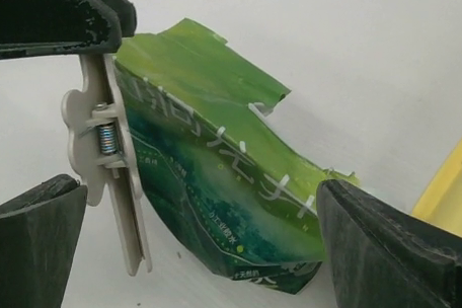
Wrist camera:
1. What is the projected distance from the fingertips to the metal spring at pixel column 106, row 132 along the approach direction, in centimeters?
2.5 cm.
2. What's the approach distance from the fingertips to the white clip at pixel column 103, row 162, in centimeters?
1.7 cm.
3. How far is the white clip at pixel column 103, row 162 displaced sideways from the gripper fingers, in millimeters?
37 mm to the left.
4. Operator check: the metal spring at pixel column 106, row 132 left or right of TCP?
Left.
